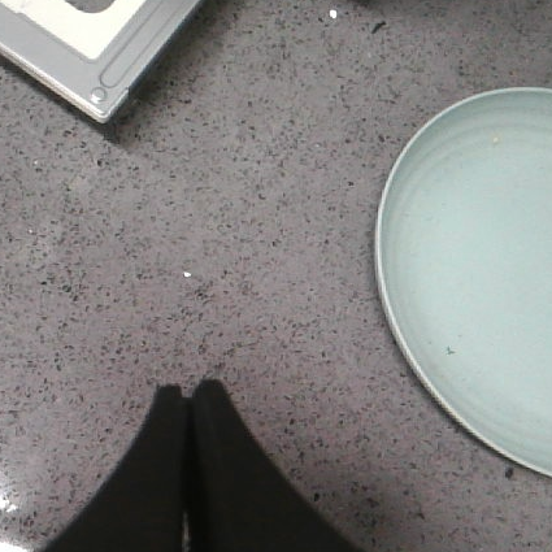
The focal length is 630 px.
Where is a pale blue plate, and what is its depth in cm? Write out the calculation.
Pixel: (494, 217)
Edges: (491, 92), (491, 446)
Apparent size = 446 - 92 = 354 px
True size ~ 18.2 cm
Distance from the camera = focal length * true size / apparent size = 630 * 18.2 / 354 = 32.4 cm
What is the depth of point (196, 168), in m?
0.33
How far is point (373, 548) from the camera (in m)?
0.29
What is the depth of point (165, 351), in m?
0.30
